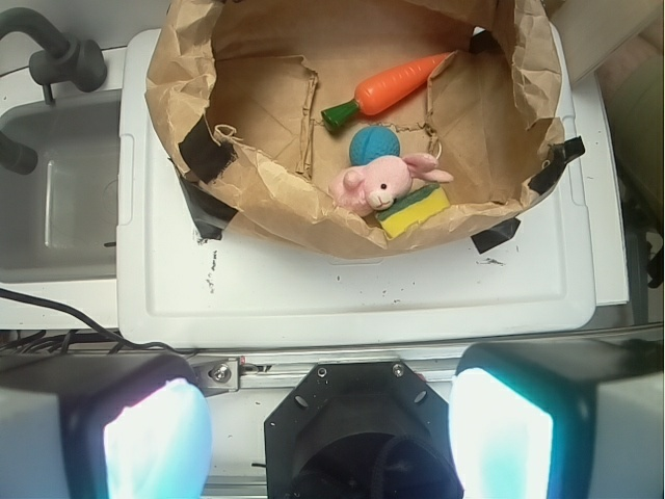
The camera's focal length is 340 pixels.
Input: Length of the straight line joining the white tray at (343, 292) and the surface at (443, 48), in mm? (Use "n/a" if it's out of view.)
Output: 236 millimeters
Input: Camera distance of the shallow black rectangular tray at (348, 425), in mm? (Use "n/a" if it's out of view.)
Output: n/a
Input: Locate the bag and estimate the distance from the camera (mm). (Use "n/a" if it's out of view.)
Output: (269, 208), 175 millimeters
